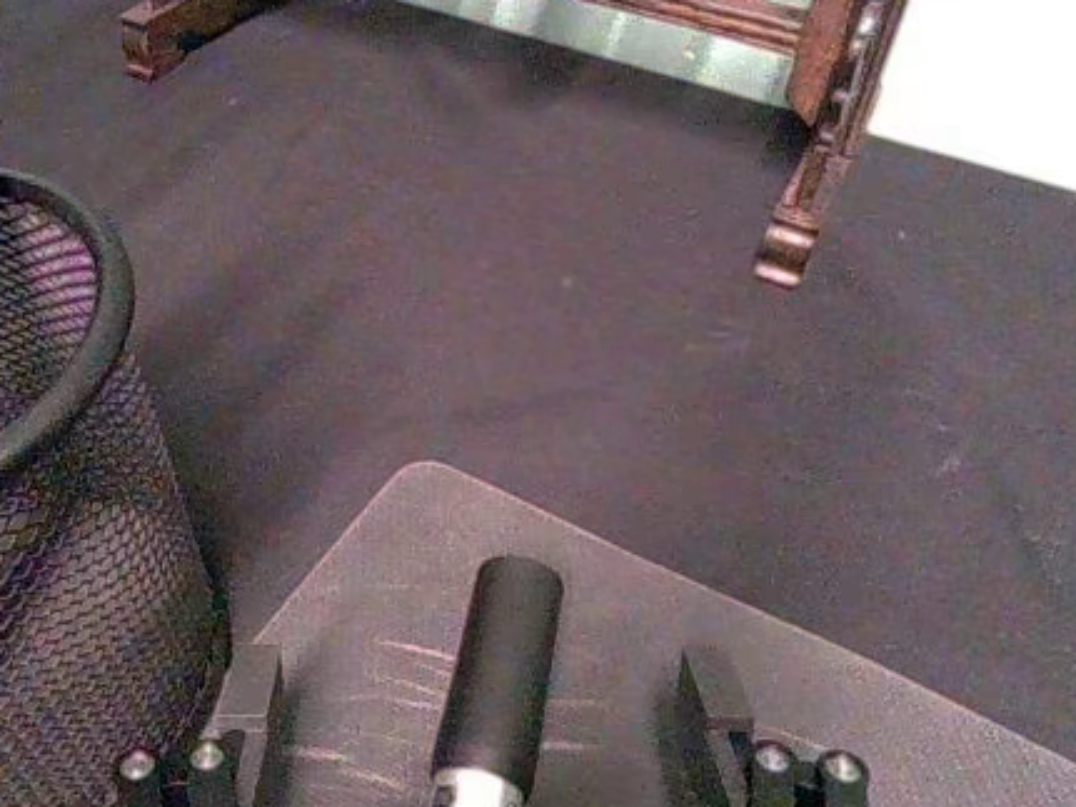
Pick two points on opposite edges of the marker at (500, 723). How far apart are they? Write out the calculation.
Real size ~ 1.9 cm
Opposite edges: (444, 714), (542, 731)
Size in pixels = sqrt((542 - 444)**2 + (731 - 714)**2) = 99 px
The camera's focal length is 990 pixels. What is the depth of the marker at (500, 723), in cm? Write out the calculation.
Depth = focal length * real size / size in pixels = 990 * 1.9 / 99 = 19.0 cm
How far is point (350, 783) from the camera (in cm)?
19.0
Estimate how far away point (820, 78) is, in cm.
29.1
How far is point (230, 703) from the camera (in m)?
0.149
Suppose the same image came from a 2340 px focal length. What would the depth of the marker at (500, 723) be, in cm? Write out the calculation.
Depth = focal length * real size / size in pixels = 2340 * 1.9 / 99 = 44.9 cm
